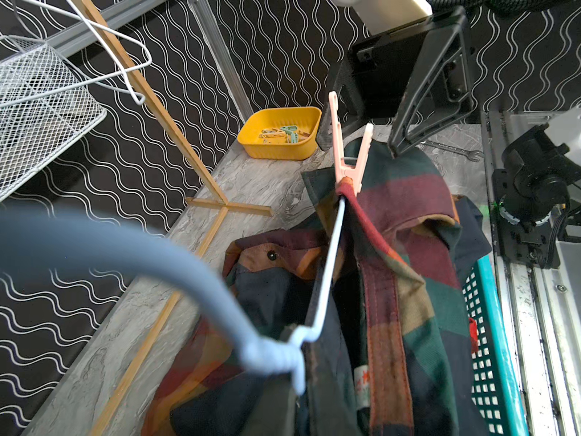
Could you check which is nearer to the camera, pixel (283, 37) or pixel (250, 406)?
=> pixel (250, 406)
need distance pixel (482, 321) to pixel (250, 406)
I need it in cm.
=> 27.7 cm
Give the depth of pixel (482, 321) relative to the camera. I need it in cm.
=> 28.4 cm
Judging from the image, how far is pixel (283, 37) from pixel (534, 77)? I need it in cm.
=> 60.0 cm
I want to know how far pixel (534, 77) is from the camera. I need it in cm.
=> 48.0 cm
Between pixel (289, 72) and pixel (78, 352), what's closest to the camera?
=> pixel (78, 352)
